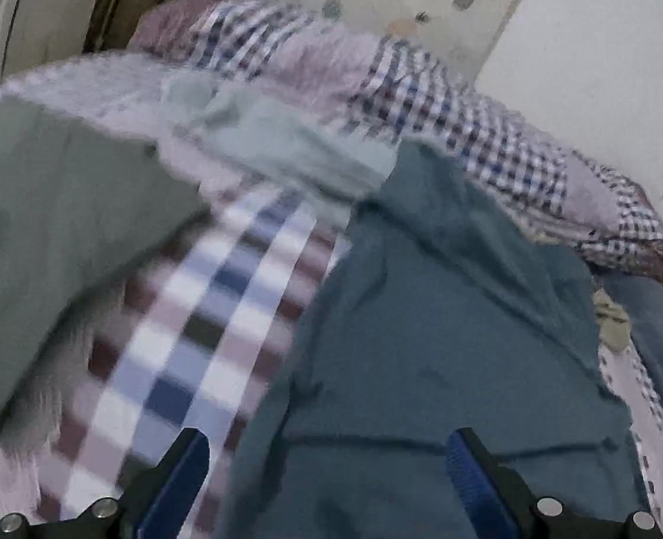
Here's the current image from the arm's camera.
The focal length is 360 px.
Operator: Distance of the spot at x=50, y=508 from the lens (millimeters)?
Robot: 113
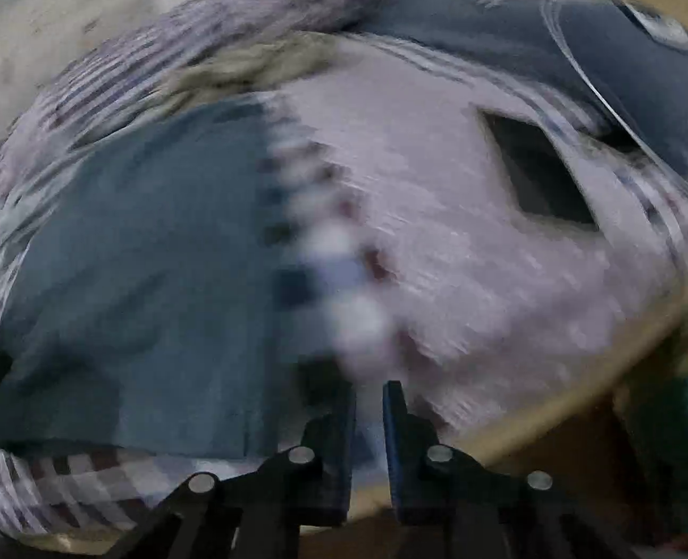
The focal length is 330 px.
Operator: Distance of the spot at x=598, y=195 from the lens (millimeters)?
Robot: 201
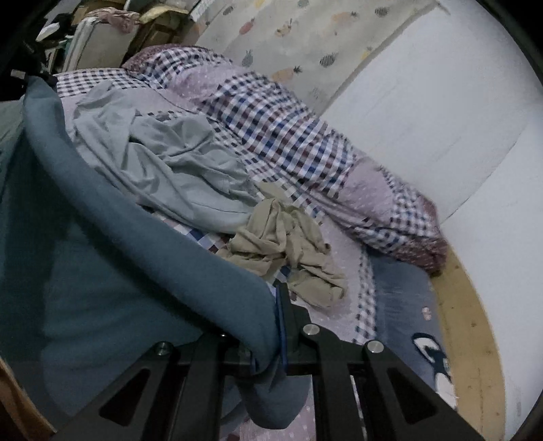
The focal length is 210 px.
Operator: Distance of the spot at x=375, y=130 from the lens (millimeters)?
Robot: 966
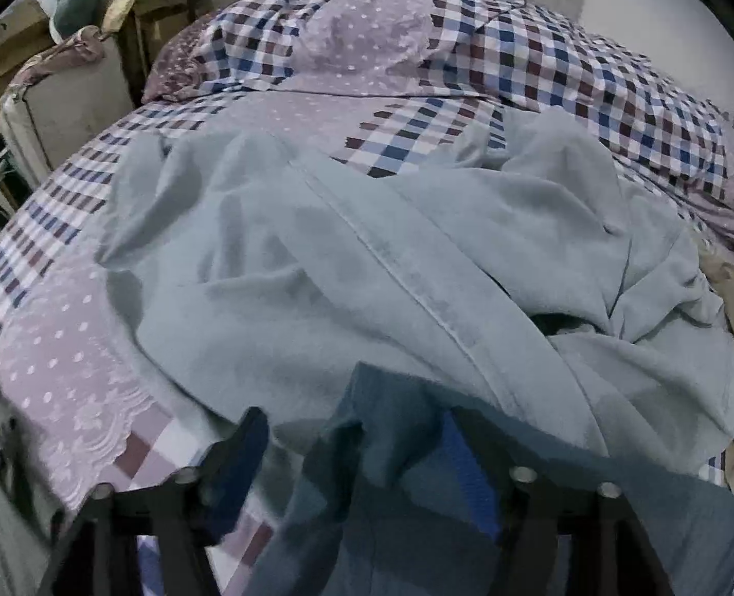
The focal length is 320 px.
Operator: Distance of the spot at x=282, y=477 from the lens (millimeters)?
Robot: 121
